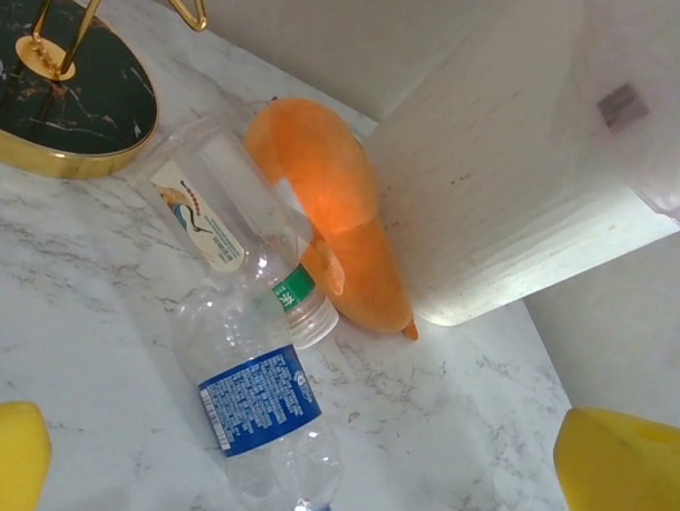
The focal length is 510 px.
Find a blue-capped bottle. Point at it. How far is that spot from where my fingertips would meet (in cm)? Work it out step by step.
Where the fingertips would meet: at (301, 432), depth ~ 9.5 cm
Blue-capped bottle: at (233, 348), depth ~ 26.4 cm
Ahead = object depth - fingertip depth = 26.4 - 9.5 = 16.9 cm
Right of the fingertips ~ -3.3 cm
Down from the fingertips ~ 0.9 cm
Straight-line distance = sqrt(ahead**2 + right**2 + down**2) = sqrt(16.9**2 + (-3.3)**2 + 0.9**2) = 17.2 cm
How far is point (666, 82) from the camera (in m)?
0.303
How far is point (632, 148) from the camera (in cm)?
32.7
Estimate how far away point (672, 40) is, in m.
0.292
